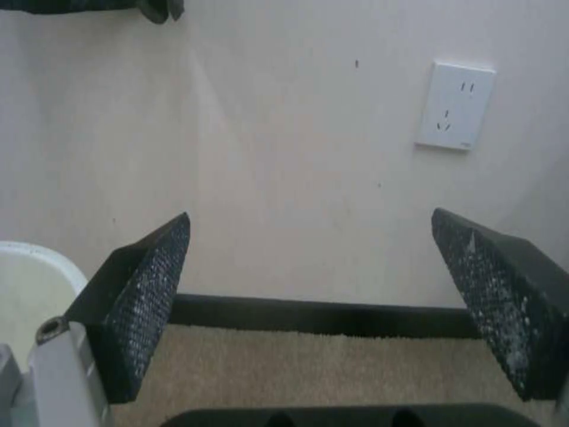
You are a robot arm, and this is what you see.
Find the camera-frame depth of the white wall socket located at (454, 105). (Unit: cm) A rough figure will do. 41
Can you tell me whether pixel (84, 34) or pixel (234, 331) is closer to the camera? pixel (84, 34)
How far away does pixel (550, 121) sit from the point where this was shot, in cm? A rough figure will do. 42
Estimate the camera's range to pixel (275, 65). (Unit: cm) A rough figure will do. 39
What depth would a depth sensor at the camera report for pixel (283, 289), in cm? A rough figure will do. 54
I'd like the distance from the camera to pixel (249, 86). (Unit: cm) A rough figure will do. 40
